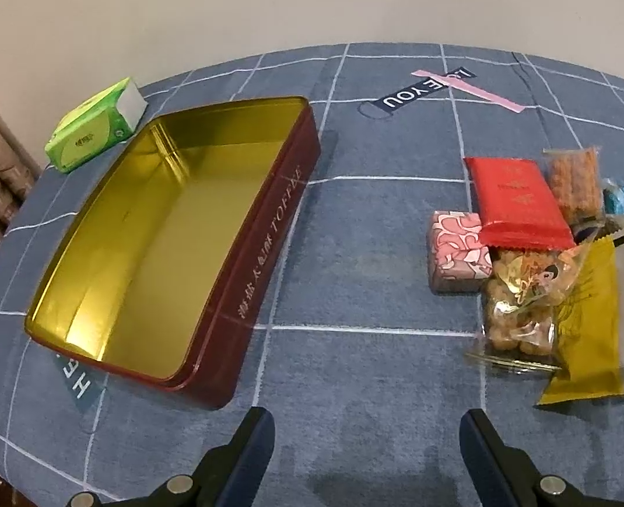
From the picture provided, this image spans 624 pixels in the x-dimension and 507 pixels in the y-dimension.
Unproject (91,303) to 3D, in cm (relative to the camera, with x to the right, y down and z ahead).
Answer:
(-18.7, 3.2, 26.1)

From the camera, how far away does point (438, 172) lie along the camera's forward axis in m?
0.263

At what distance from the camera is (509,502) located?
0.186ft

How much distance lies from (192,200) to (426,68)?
0.301 m

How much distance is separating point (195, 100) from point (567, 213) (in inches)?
17.37

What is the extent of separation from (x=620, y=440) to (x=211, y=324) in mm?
232

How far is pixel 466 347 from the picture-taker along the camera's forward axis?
0.179 meters

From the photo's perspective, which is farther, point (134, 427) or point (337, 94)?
point (337, 94)

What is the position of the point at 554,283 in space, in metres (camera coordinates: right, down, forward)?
(0.115, 0.010, 0.143)

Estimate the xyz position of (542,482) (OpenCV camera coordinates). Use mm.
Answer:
(53, 52, 58)

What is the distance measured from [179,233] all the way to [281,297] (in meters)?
0.117

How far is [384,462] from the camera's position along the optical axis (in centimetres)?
15.2

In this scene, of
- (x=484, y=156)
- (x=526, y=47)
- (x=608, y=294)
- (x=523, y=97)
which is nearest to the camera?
(x=608, y=294)

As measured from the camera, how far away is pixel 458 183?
253 mm

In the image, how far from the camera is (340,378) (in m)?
0.185

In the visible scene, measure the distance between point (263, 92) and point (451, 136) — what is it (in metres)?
0.229

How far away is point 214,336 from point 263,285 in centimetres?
6.0

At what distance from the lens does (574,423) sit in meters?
0.137

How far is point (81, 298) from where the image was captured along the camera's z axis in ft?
0.862

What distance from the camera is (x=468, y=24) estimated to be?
38.5 cm

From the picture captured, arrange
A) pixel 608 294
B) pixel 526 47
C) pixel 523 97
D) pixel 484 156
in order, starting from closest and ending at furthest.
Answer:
1. pixel 608 294
2. pixel 484 156
3. pixel 523 97
4. pixel 526 47

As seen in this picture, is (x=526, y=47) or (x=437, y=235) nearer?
(x=437, y=235)

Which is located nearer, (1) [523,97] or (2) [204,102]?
(1) [523,97]
